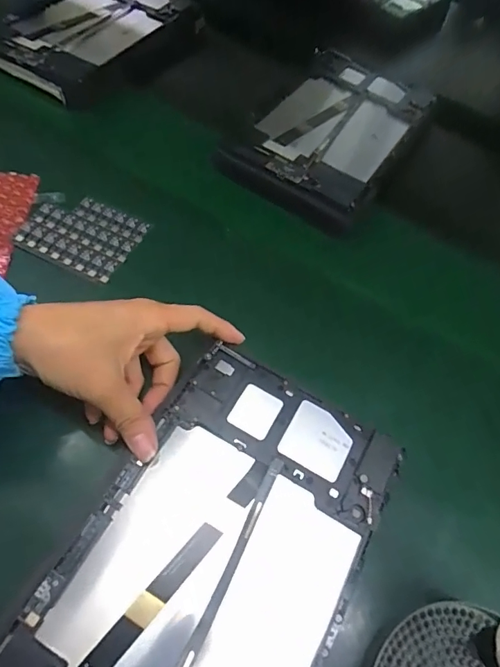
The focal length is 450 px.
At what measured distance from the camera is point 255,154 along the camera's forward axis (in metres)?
0.437

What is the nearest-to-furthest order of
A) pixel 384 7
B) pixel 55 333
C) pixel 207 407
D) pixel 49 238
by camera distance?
1. pixel 55 333
2. pixel 207 407
3. pixel 49 238
4. pixel 384 7

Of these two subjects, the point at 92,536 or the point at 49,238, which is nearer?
the point at 92,536

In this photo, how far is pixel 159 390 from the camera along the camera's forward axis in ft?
1.019

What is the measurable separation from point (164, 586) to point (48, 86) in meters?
0.486

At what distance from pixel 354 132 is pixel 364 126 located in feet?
0.050

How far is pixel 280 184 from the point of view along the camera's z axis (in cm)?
42.5

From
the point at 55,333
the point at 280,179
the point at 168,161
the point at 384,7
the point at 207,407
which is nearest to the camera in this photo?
the point at 55,333

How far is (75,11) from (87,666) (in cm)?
67.0

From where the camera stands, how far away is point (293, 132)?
0.458 m

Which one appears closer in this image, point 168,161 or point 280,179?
point 280,179

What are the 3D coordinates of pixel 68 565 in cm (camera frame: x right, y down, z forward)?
(-9.9, 12.6, 24.6)

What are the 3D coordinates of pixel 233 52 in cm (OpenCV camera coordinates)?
(-2.2, -37.2, 59.9)

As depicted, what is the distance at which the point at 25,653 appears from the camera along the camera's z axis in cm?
22.6

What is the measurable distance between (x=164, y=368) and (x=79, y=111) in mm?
344

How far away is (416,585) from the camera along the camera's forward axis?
28.6cm

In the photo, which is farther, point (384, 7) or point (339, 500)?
point (384, 7)

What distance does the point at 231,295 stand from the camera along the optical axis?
424mm

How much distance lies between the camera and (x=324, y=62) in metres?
0.524

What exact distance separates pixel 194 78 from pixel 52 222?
34.5 centimetres

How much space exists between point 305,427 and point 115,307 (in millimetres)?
144

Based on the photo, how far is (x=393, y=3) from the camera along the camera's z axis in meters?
0.637

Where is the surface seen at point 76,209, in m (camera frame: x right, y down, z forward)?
(-0.154, -0.110, 0.402)
